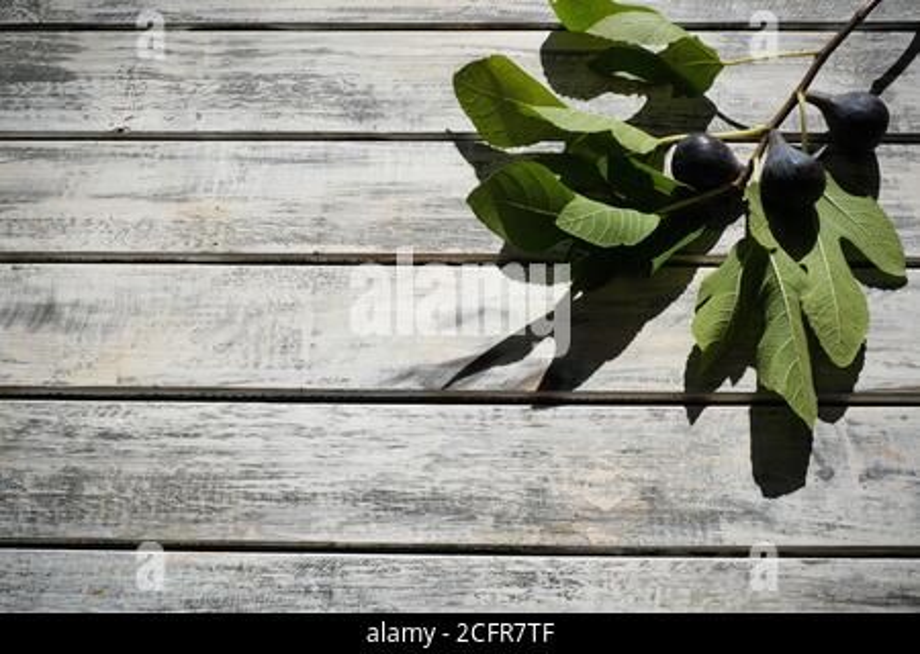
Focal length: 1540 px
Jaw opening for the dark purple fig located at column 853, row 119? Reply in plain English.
Somewhere near 38 millimeters.

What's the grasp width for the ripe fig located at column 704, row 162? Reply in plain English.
I'd estimate 43 millimeters.

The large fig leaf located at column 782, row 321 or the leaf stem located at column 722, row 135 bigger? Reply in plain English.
The large fig leaf, I'd say.

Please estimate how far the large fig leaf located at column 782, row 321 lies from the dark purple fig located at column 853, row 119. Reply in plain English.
~148 millimeters

